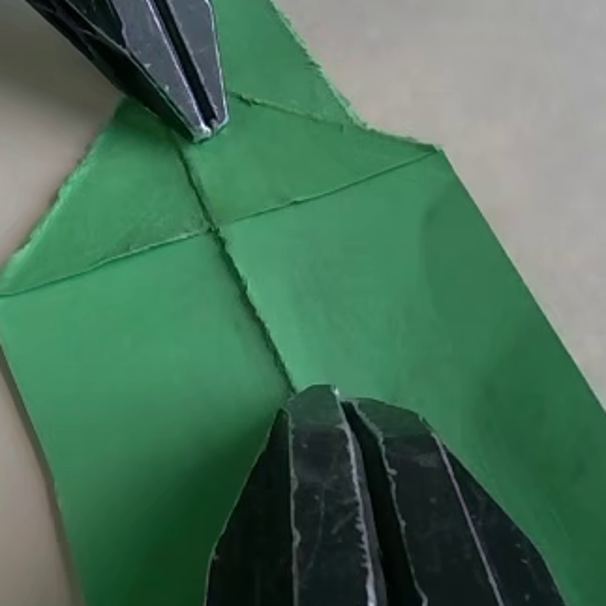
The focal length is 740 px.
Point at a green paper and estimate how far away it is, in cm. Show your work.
Position in the image: (301, 248)
Edges: (56, 499), (489, 230)
Size in pixels = √((489 - 56)² + (499 - 230)²) = 510 px
Physical size ≈ 7.8 cm
Distance = focal length · physical size / size in pixels = 740 · 7.8 / 510 = 11.3 cm
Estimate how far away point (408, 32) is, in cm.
14.0
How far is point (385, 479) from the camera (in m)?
0.071
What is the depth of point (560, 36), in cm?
13.8
